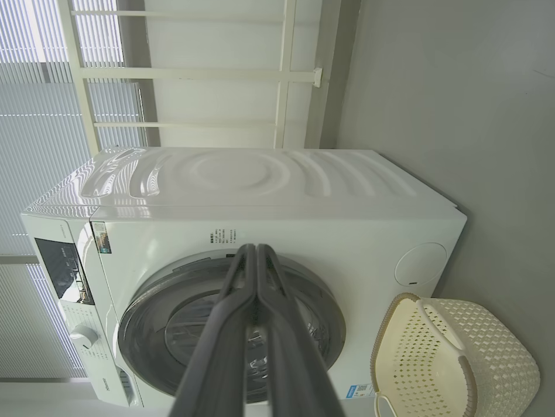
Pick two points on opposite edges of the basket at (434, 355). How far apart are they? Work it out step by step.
Real size ≈ 26.4 cm
Edges: (372, 355), (530, 355)
Size in the image = 530 - 372 = 158 px
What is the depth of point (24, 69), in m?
1.179
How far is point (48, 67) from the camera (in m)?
1.178
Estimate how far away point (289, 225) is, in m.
0.476
